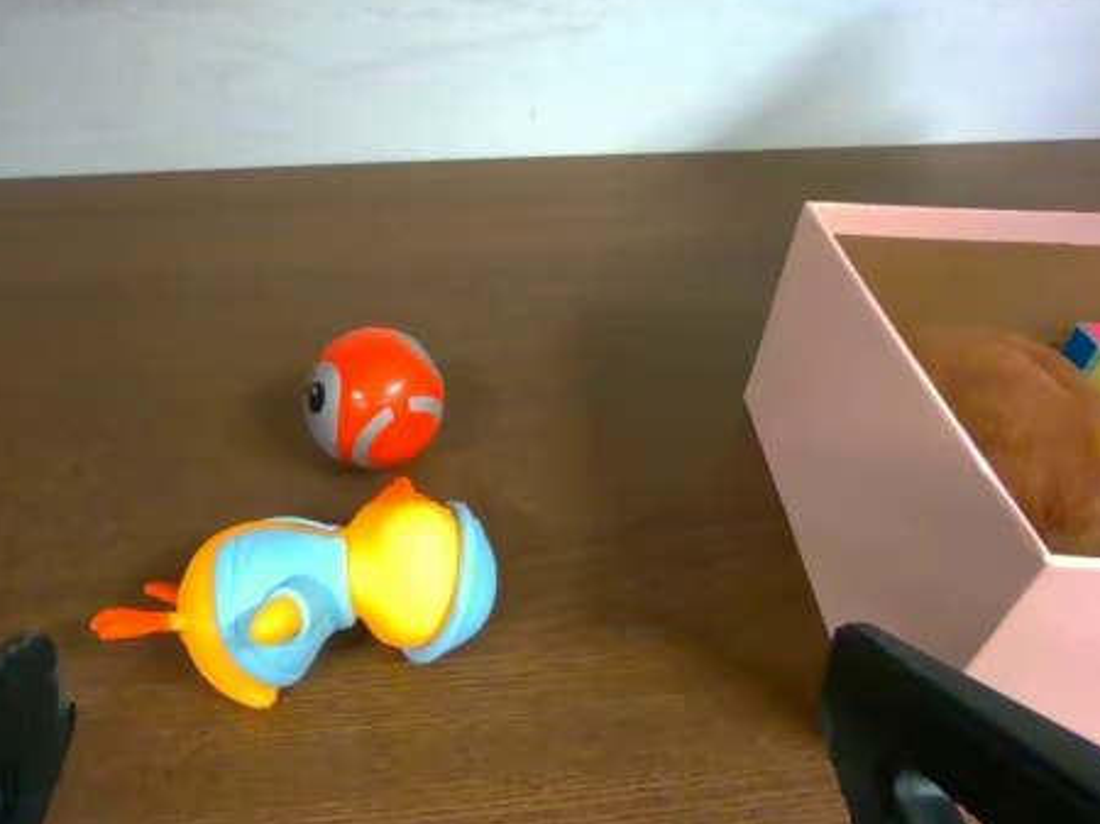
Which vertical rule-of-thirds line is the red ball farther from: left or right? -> right
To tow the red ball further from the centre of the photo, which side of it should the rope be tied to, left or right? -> left
